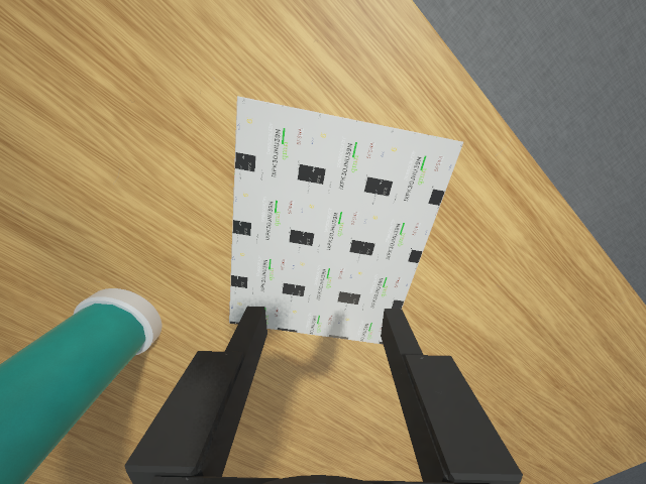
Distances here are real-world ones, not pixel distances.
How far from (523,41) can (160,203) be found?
3.572 feet

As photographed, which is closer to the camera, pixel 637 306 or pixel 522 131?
pixel 637 306

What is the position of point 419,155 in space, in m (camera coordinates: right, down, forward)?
(0.082, -0.074, 0.200)

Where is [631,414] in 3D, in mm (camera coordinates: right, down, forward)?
(483, 271, 366)

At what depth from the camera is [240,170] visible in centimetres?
20.4

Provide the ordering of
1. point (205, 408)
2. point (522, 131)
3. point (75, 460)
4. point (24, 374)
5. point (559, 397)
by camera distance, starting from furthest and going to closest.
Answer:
point (522, 131)
point (75, 460)
point (559, 397)
point (24, 374)
point (205, 408)

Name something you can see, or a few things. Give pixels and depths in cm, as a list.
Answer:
- box (330, 217): 22.0 cm

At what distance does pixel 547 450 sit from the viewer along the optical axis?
401 millimetres

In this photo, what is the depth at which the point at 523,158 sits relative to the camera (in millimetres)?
223

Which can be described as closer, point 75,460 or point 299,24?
point 299,24

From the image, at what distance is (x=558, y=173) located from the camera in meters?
0.870

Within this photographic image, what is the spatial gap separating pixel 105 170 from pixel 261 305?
20.2 centimetres

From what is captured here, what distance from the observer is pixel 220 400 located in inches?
3.36

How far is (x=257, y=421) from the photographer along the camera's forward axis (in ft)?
1.216

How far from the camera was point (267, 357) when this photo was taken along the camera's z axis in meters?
0.319

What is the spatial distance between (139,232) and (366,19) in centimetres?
29.2

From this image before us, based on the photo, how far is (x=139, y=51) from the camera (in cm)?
19.2

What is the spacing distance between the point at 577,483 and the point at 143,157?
872 mm
